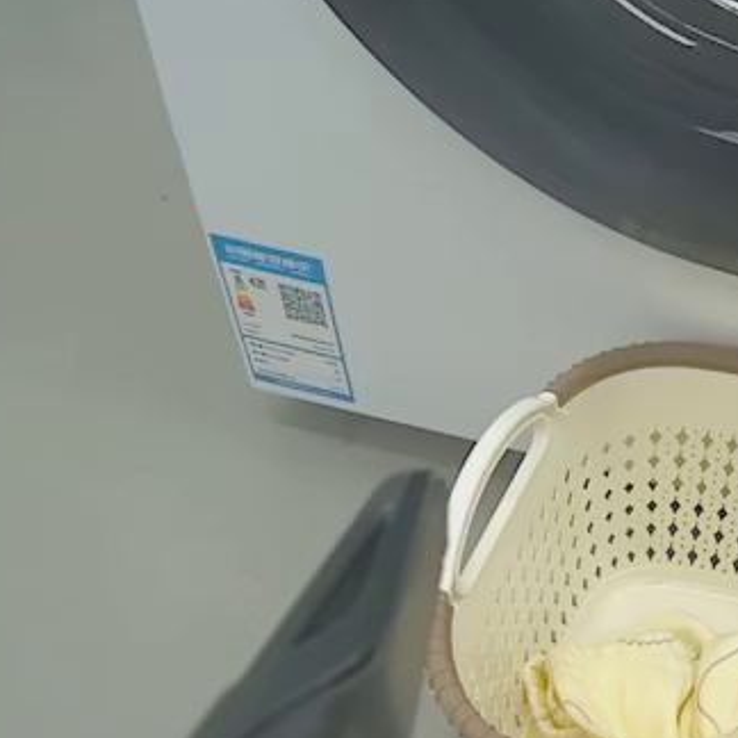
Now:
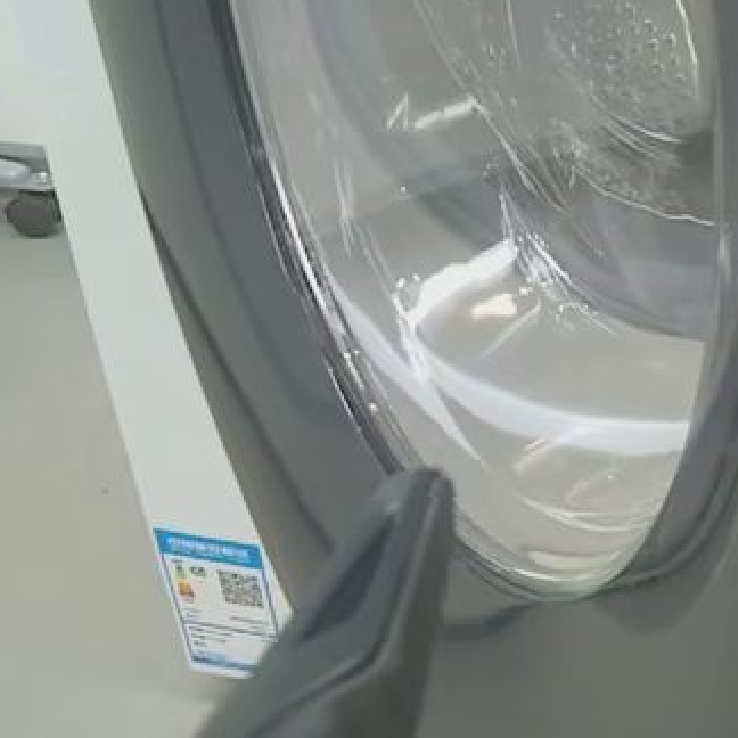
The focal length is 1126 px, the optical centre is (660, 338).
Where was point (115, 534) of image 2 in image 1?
[170, 248]
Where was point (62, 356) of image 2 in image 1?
[120, 53]
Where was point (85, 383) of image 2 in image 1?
[143, 83]
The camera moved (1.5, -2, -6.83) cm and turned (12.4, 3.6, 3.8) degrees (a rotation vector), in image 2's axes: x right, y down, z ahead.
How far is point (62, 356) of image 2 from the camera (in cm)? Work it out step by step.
Match in image 1: (120, 53)
Lens distortion: small
Without the rotation = (120, 53) rotated by (-12.4, -3.6, -3.8) degrees = (37, 336)
Shift in x = 37 - 62 = -25 px
Pixels from centre = 37 - 660 = -623 px
Depth = (focal length × move right - pixels from centre × move ahead) / shift = (1126 × 1.5 - (-623) × (-6.83)) / (-25) = (1689 - 4255.09) / (-25) = -2566.09 / (-25) = 102.6 cm
